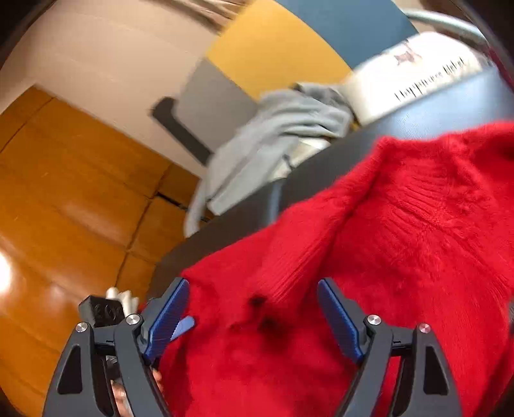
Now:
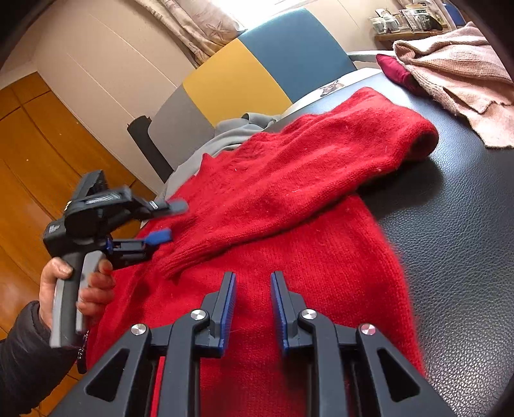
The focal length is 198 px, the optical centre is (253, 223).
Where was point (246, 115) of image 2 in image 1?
[296, 86]
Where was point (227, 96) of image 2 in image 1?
[267, 63]
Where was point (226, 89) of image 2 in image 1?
[265, 55]
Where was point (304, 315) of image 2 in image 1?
on the gripper
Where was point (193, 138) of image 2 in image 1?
[233, 116]
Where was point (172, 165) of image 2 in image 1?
[213, 147]
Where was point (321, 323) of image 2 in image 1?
on the gripper
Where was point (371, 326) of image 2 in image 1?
on the gripper
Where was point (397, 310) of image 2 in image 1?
on the gripper
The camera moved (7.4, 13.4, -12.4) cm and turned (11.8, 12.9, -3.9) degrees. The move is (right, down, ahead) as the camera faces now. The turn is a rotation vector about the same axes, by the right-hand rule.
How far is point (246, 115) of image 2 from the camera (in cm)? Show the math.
Match in image 1: (296, 86)
Lens distortion: too large to triangulate
Depth ≈ 75.6 cm
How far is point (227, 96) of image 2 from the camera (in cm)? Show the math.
Match in image 1: (267, 63)
Lens distortion: too large to triangulate
Depth ≈ 78.5 cm
